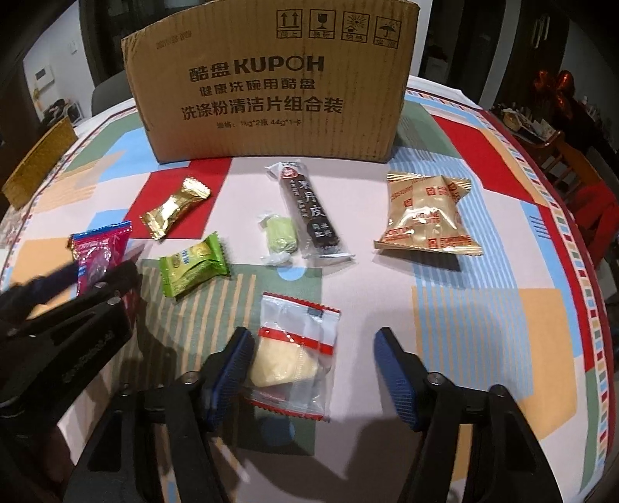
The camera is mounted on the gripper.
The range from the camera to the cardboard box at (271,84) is 0.135m.
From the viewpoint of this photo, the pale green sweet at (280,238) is 0.145m away.
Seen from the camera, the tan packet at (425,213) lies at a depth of 0.130m.
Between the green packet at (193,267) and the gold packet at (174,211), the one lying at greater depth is the gold packet.
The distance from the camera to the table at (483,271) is 0.146m.
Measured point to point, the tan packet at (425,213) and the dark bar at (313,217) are 0.069m apart.
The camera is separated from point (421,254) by 0.151m.
